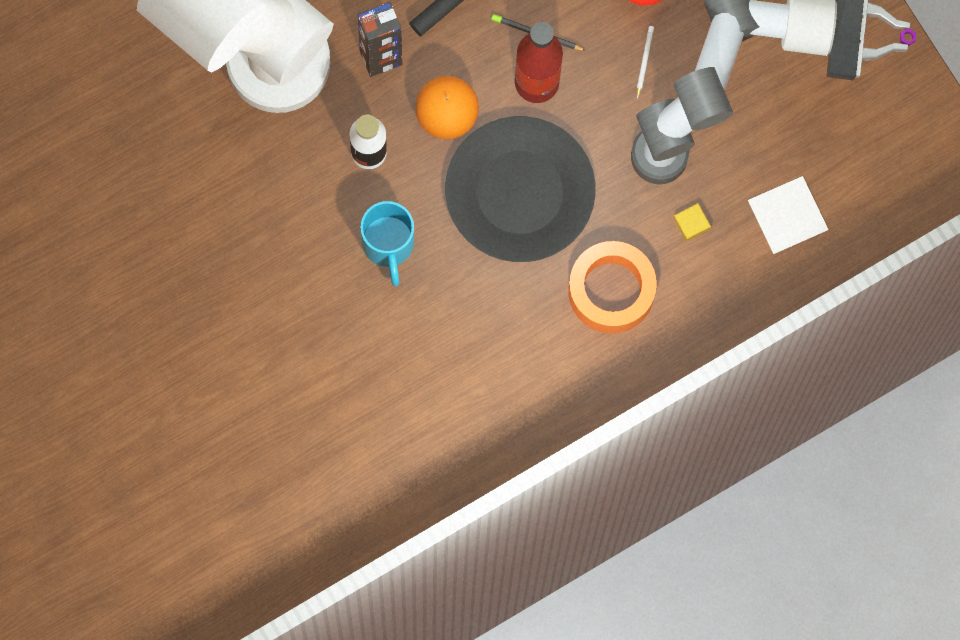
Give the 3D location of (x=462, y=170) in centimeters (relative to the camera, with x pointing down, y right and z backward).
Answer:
(-19.8, -2.3, -525.4)

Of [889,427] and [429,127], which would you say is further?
[889,427]

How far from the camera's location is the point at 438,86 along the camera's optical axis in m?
5.218

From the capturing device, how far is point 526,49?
5129 mm

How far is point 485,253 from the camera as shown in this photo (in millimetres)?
5224

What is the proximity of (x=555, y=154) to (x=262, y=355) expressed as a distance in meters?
0.472

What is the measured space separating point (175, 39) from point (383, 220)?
0.602 meters

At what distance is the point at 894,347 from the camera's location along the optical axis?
5556mm

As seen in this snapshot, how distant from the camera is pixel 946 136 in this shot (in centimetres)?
528.8

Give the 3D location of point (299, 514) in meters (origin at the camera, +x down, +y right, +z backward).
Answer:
(0.254, -0.235, -5.170)

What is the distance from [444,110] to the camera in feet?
17.085

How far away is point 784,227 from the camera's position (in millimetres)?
5256

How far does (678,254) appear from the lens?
5.249m

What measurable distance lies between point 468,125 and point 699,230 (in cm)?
33.5

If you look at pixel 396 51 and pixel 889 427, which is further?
pixel 889 427

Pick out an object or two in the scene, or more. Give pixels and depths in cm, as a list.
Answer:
- plate (520, 189): 526.1 cm
- tile (788, 215): 525.9 cm

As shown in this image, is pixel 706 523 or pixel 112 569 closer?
pixel 112 569

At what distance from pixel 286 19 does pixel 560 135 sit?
44.8 centimetres
